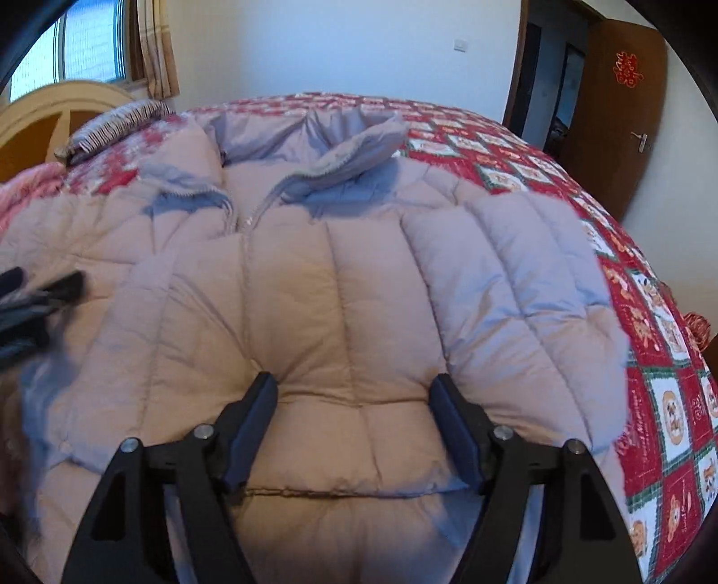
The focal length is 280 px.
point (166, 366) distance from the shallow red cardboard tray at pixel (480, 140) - Not in the image.
the quilted jacket at pixel (341, 315) depth value - 12cm.
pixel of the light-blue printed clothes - Can't see any light-blue printed clothes.
